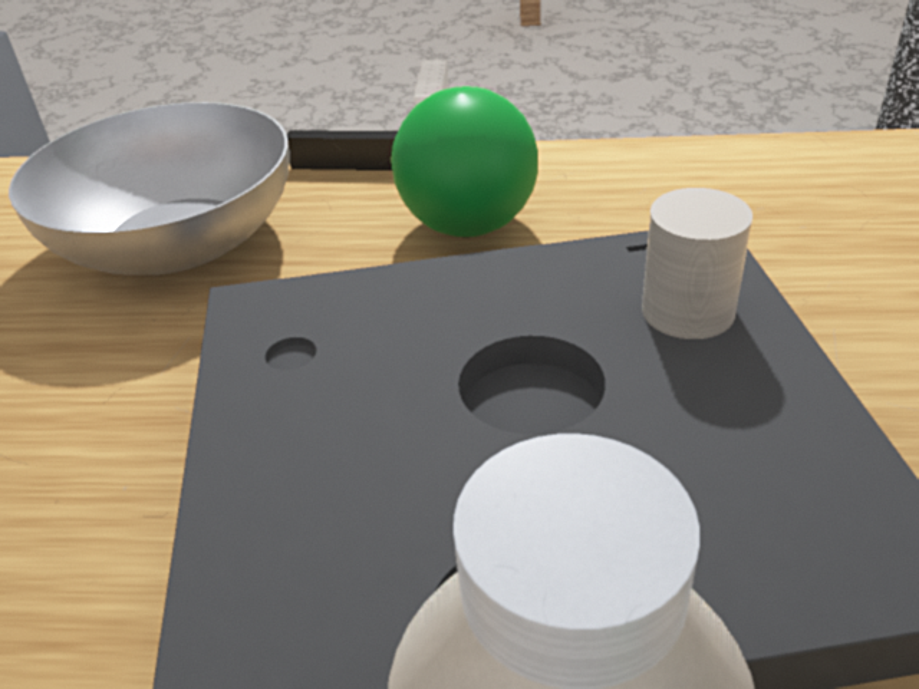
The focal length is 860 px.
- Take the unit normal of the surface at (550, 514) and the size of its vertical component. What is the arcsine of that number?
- 90 degrees
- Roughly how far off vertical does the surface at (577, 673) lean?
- 0 degrees
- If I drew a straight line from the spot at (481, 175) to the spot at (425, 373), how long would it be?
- 10.3 centimeters
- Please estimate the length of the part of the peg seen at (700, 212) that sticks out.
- 4.2 centimeters
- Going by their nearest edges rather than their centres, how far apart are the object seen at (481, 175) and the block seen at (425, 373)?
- 2.3 centimeters
